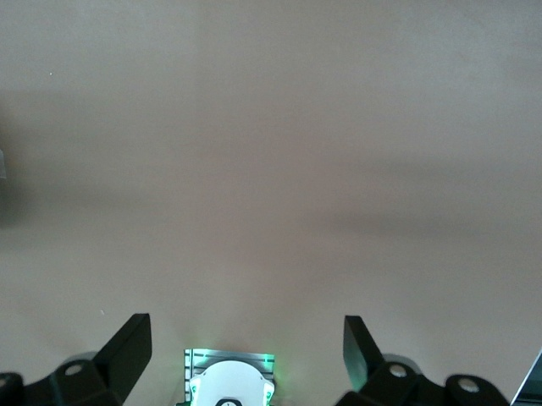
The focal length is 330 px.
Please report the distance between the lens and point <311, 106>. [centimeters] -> 52
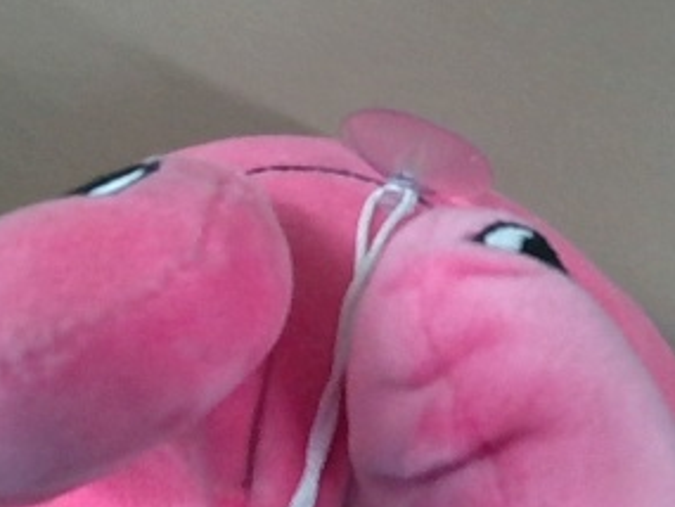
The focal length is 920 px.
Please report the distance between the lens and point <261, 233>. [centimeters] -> 13
